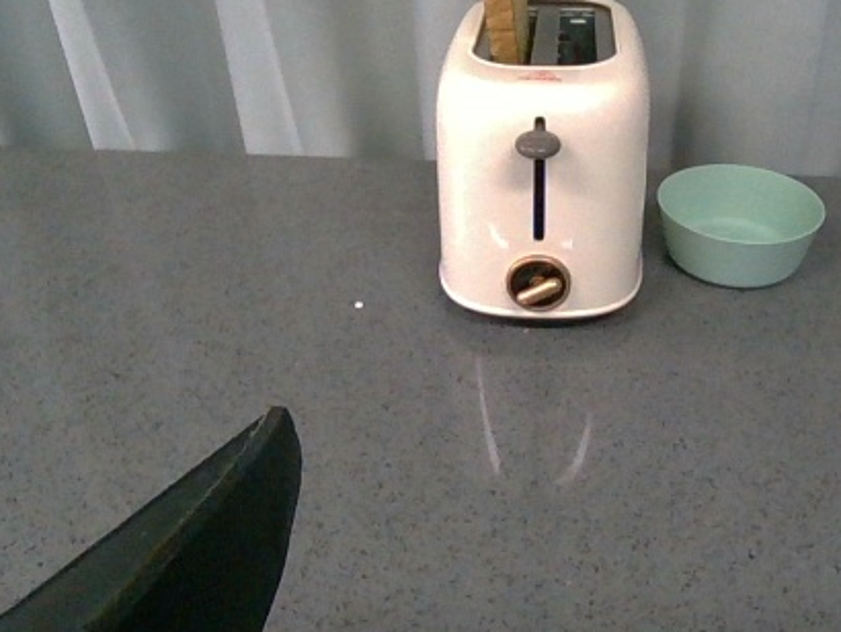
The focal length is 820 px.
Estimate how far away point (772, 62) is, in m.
0.687
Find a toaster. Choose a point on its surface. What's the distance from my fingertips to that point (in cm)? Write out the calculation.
Where the fingertips would meet: at (616, 442), depth ≈ 10.2 cm
Toaster: at (542, 136), depth ≈ 44.1 cm
Ahead = object depth - fingertip depth = 44.1 - 10.2 = 33.9 cm
Right of the fingertips ≈ -1.0 cm
Down from the fingertips ≈ -9.3 cm
Distance = sqrt(ahead^2 + right^2 + down^2) = sqrt(33.9^2 + (-1.0)^2 + (-9.3)^2) = 35.2 cm
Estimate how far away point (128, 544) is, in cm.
7.4
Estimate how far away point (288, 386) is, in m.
0.482
